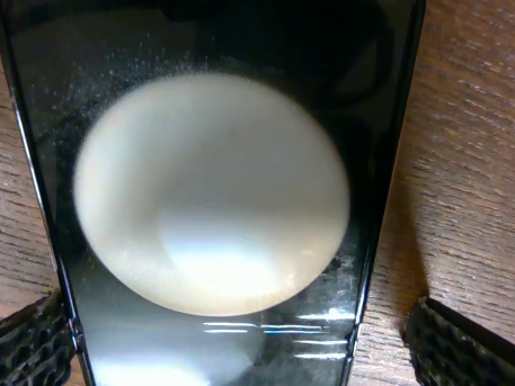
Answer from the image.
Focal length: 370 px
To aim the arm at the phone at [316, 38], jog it 0.5 in to the right and 2.6 in up.
